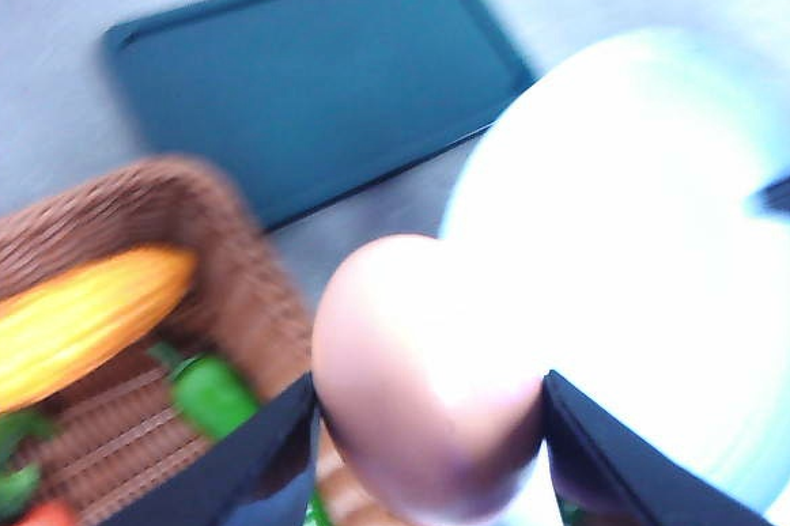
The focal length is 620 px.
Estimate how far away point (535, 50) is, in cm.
49.4
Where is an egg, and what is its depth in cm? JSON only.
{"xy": [430, 392], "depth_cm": 9.5}
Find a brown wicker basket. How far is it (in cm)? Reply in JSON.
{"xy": [121, 442], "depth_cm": 30.4}
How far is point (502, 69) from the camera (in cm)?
47.2
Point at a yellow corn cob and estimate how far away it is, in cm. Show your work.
Location: (64, 326)
Edge pixels: (64, 274), (104, 362)
Apparent size = sqrt((104 - 64)^2 + (362 - 274)^2) = 97 px
True size ≈ 4.5 cm
Depth = focal length * true size / apparent size = 620 * 4.5 / 97 = 28.8 cm
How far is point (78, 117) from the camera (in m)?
0.377
